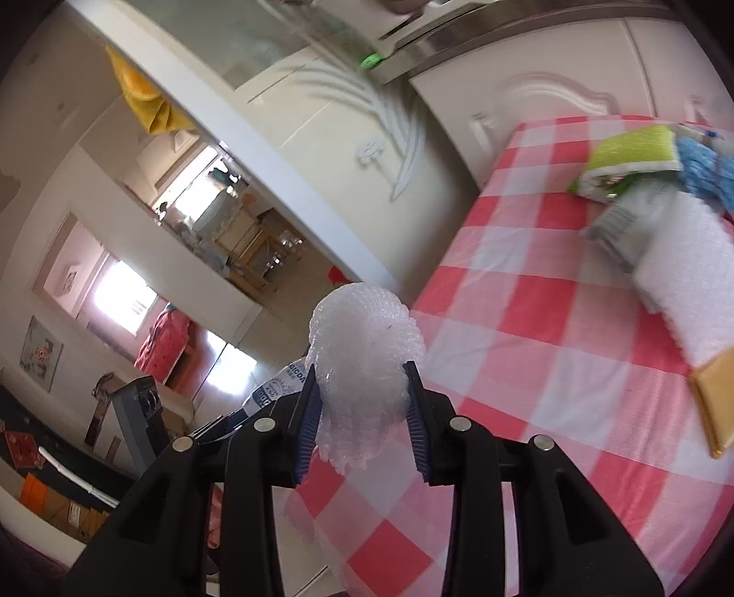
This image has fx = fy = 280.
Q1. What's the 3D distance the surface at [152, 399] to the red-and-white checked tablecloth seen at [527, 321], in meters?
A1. 0.335 meters

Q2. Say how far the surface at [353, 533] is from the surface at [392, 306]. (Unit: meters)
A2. 0.191 meters

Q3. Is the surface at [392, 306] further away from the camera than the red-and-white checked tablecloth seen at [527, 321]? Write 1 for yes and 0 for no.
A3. 0

